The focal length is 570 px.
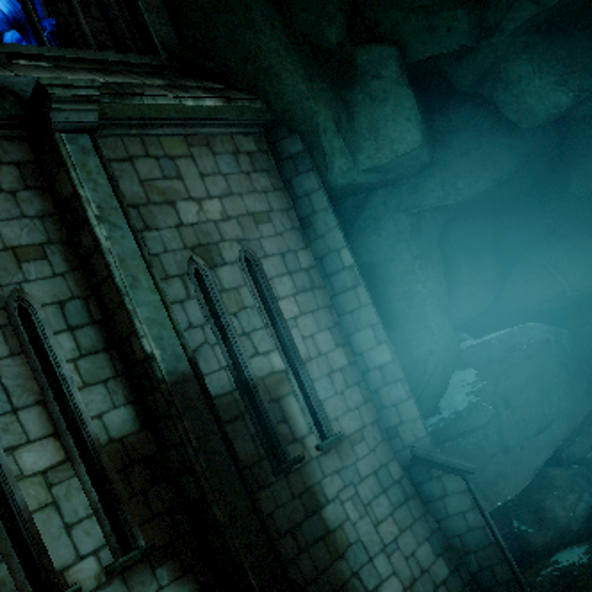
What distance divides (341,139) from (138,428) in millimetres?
5585

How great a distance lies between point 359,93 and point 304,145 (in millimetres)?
1104

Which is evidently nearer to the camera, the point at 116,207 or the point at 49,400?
the point at 49,400

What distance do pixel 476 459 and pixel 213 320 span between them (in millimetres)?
7535

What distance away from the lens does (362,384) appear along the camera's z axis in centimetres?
911

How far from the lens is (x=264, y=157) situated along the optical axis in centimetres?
959

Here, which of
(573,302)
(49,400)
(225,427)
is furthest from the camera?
(573,302)

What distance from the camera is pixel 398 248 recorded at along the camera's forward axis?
1051 centimetres

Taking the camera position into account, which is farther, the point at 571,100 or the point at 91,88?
the point at 571,100

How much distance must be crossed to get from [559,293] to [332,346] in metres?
7.51

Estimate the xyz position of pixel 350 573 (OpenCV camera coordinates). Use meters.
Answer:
(0.75, 3.81, 7.34)

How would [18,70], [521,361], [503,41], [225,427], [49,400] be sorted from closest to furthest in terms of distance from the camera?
[49,400] → [225,427] → [18,70] → [503,41] → [521,361]

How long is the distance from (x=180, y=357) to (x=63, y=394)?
135 cm

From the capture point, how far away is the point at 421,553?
27.3ft

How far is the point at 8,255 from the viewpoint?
613 cm

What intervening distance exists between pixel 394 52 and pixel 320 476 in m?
6.44

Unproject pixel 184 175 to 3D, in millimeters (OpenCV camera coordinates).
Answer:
(-1582, -1600, 8297)

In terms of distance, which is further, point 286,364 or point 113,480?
point 286,364

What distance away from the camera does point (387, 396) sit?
912 cm

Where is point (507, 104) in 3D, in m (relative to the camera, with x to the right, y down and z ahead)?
(3.39, -2.98, 10.27)

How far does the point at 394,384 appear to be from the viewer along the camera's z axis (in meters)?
9.15

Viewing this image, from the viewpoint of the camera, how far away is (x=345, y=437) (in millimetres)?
8392

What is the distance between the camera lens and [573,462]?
1503cm
